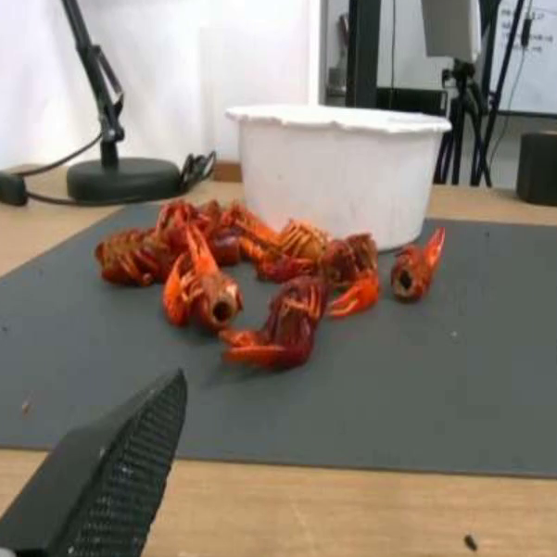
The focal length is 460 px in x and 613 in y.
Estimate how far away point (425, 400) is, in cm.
23.5
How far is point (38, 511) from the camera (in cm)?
7.0
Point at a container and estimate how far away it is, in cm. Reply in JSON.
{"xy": [348, 171], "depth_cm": 38.4}
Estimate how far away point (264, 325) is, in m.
0.279
